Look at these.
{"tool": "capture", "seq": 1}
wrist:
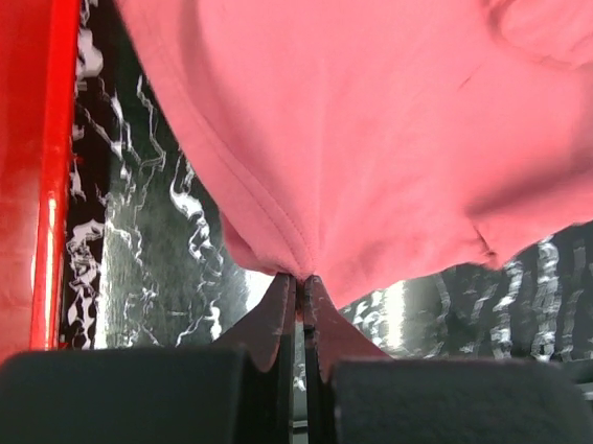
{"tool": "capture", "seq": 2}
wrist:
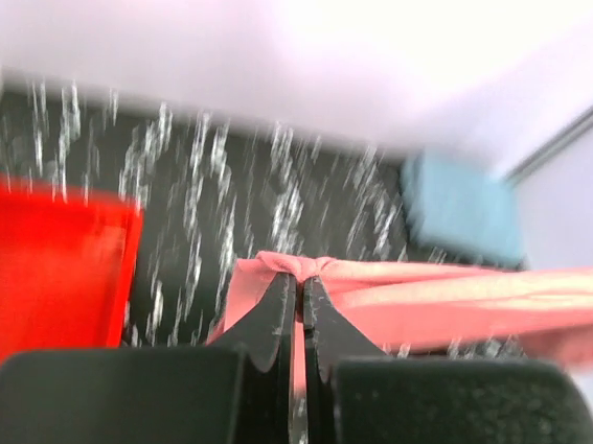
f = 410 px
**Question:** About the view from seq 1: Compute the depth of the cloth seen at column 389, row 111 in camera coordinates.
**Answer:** 38.5cm.

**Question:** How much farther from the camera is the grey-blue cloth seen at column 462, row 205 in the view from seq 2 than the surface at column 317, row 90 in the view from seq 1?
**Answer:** 56.3cm.

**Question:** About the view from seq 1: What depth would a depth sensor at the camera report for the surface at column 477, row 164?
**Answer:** 41.9cm.

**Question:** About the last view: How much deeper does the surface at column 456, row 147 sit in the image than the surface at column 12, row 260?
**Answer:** 40.4cm.

